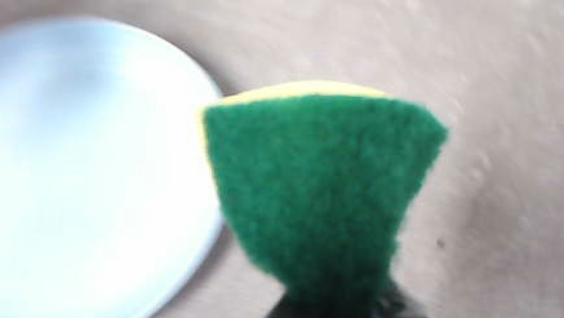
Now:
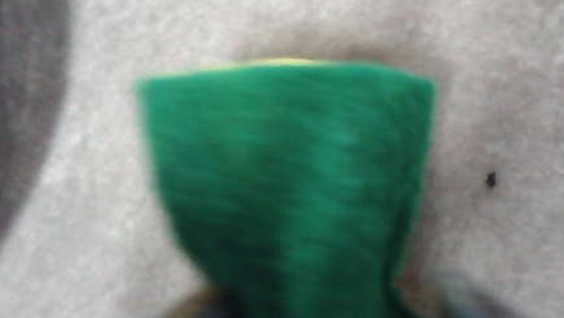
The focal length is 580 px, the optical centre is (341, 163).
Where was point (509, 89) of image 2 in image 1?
[449, 203]
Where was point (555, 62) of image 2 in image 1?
[469, 193]
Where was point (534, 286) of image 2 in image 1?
[461, 289]
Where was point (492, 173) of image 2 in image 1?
[441, 239]
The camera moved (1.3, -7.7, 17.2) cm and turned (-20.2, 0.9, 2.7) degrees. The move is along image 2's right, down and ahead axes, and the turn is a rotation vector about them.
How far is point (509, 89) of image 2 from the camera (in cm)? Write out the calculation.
In image 1: (449, 203)
Lens distortion: small
Without the rotation = (449, 203) rotated by (20.2, -0.9, -2.7) degrees = (441, -11)
Parallax in y = -11 - 89 = -100 px
Pixels from centre = -11 - 163 = -174 px
Depth = (focal length × move down - pixels from centre × move ahead) / parallax = (580 × (-7.7) - (-174) × 17.2) / (-100) = (-4466 - (-2992.8)) / (-100) = -1473.2 / (-100) = 14.7 cm
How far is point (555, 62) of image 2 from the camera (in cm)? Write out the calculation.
In image 1: (469, 193)
Lens distortion: small
Without the rotation = (469, 193) rotated by (20.2, -0.9, -2.7) degrees = (462, -23)
Parallax in x = 462 - 555 = -93 px
Pixels from centre = 462 - 341 = 121 px
Depth = (focal length × move right - pixels from centre × move ahead) / parallax = (580 × 1.3 - 121 × 17.2) / (-93) = (754 - 2081.2) / (-93) = -1327.2 / (-93) = 14.3 cm
